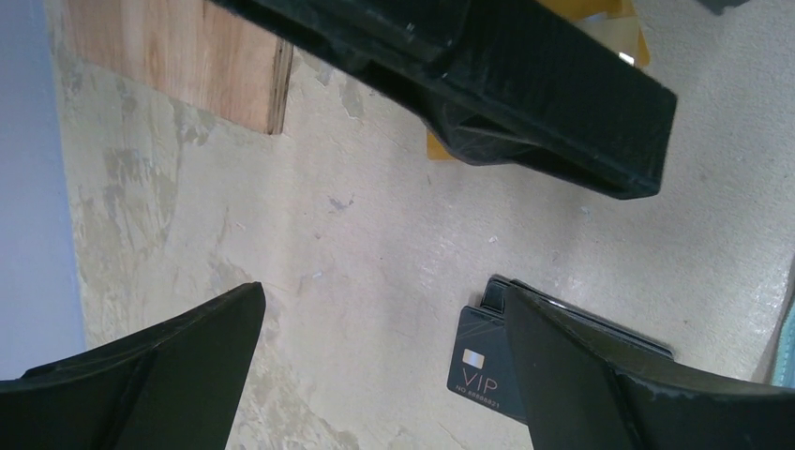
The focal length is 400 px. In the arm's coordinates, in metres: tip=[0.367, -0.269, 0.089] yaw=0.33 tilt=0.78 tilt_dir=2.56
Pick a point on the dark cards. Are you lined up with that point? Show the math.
Dark cards: pixel (483, 362)
Going straight down, the gripper lands at: (461, 244)
Gap right in the picture ≈ 0.018 m
Gap up in the picture ≈ -0.060 m
Picture right, in the arm's axes = (cos(yaw), sin(yaw)) = (cos(0.33), sin(0.33)) = (0.946, 0.324)
Picture up, in the arm's axes = (-sin(yaw), cos(yaw)) = (-0.324, 0.946)
Move = gap right × picture right + gap up × picture up = 0.018 × (0.946, 0.324) + (-0.060) × (-0.324, 0.946) = (0.036, -0.051) m
New position = tip + move = (0.367, -0.269) + (0.036, -0.051) = (0.403, -0.320) m
Length of the move = √(0.036² + (-0.051)²) = 0.062 m
Lined up (within 0.02 m)? 0.062 ≥ 0.02, so no
